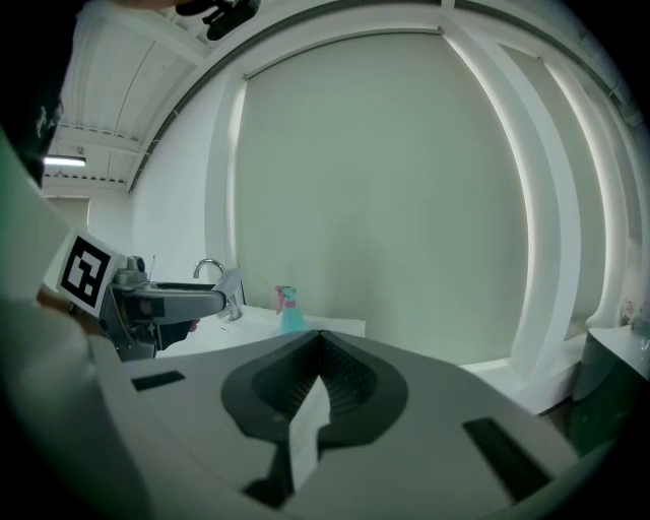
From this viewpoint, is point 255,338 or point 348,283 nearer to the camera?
point 255,338

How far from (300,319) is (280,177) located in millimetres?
672

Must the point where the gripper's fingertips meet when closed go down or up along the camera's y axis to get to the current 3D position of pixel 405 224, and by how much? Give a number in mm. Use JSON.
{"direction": "up", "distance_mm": 179}

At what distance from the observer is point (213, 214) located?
71.5 cm

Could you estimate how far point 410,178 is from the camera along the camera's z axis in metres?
0.521

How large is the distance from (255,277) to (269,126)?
0.891 m

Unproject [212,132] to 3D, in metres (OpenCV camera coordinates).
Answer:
(-0.665, -0.738, 0.631)

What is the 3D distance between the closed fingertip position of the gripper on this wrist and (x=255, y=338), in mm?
445

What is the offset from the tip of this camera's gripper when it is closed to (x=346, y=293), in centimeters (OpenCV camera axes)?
(9.9, 10.1, 54.9)

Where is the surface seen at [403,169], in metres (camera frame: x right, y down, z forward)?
(0.311, -0.353, 0.525)

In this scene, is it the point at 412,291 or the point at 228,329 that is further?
the point at 412,291

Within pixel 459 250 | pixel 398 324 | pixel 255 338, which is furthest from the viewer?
pixel 398 324

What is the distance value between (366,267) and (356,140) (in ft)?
1.821

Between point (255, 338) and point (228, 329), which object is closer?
point (255, 338)

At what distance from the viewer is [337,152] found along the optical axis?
0.604 m

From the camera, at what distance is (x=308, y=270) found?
0.705m

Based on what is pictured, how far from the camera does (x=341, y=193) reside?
61.9cm

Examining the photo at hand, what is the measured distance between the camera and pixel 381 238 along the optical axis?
0.586 meters

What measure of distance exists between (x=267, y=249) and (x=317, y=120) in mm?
710

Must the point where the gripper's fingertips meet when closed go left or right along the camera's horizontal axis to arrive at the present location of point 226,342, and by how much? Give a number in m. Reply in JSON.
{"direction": "left", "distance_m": 0.351}

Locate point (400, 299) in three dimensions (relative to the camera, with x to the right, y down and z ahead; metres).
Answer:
(0.307, 0.170, 0.582)

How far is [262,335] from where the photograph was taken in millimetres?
447

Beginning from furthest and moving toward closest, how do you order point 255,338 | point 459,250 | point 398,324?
point 398,324 > point 459,250 > point 255,338

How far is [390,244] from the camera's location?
0.576 m

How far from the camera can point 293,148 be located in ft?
2.204

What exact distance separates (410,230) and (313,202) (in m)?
0.426

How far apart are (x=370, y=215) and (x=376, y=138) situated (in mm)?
346
